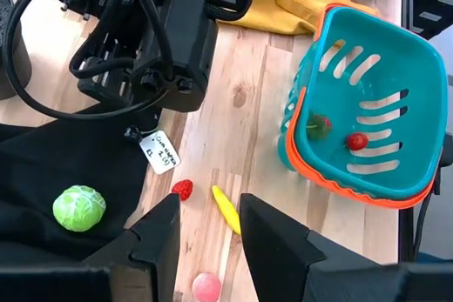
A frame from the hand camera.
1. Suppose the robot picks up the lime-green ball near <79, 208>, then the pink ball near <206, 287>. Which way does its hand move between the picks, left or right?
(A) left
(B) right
B
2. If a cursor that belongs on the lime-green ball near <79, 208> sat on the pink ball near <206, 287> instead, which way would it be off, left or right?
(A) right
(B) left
A
